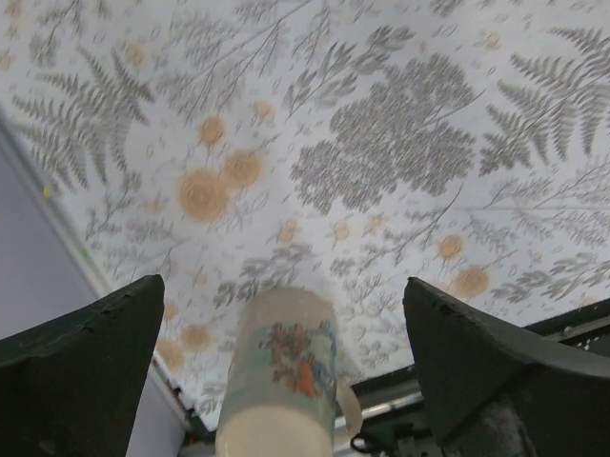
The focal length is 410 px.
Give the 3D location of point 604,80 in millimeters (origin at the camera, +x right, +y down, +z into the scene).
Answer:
(219, -108, 309)

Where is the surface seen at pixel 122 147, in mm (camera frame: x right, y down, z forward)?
(-152, -68, 333)

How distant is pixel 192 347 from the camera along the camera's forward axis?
39.3 cm

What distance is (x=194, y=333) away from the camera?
388 millimetres

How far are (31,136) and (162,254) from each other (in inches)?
5.75

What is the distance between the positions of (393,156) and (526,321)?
0.641ft

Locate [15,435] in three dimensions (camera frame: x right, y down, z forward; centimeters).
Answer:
(-4.9, 3.5, 6.6)

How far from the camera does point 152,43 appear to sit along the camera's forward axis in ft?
1.01

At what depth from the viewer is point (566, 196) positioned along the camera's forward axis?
33.6cm

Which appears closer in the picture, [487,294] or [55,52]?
[55,52]

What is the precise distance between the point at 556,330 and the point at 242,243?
0.29m

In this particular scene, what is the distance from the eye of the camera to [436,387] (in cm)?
11.6

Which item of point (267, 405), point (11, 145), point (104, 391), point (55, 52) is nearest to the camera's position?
point (104, 391)

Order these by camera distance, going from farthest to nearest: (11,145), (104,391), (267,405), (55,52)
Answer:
(11,145) > (55,52) > (267,405) > (104,391)

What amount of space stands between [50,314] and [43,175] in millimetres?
125

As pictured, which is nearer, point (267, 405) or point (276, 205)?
point (267, 405)

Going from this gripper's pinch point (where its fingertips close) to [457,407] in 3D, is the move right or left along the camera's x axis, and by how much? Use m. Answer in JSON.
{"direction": "right", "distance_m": 0.046}

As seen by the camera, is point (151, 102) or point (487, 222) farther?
point (487, 222)

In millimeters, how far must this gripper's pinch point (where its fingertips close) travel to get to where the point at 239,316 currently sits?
246

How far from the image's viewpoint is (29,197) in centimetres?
35.6

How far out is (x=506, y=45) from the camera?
0.993 feet

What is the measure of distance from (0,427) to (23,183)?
359 mm

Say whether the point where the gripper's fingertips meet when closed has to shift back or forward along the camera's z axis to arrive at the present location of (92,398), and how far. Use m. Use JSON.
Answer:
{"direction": "back", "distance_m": 0.056}

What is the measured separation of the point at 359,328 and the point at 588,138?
9.44 inches

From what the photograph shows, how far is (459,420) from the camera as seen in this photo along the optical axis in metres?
0.10

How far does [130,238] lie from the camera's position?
1.177 feet

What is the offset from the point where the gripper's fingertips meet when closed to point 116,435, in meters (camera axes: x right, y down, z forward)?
(-0.041, 0.035, -0.043)
